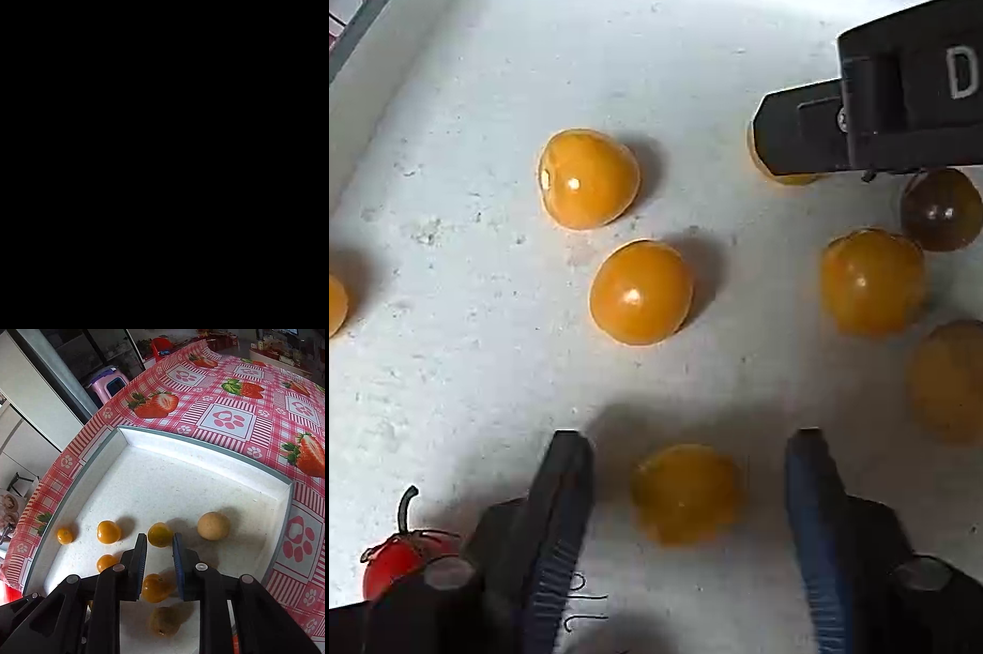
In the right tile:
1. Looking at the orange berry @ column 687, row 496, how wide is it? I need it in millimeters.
20 millimeters.
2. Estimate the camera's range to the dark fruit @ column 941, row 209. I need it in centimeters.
15.7 centimeters.
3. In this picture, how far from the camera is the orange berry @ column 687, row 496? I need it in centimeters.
11.2 centimeters.
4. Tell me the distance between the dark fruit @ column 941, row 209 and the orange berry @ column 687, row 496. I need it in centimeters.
9.6 centimeters.
